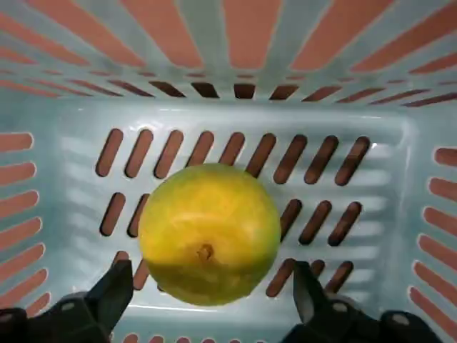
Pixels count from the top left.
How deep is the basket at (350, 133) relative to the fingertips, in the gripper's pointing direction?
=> 4.7 cm
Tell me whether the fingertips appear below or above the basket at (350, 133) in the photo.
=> below
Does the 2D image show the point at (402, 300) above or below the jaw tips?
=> below
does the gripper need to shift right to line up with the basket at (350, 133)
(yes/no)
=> yes
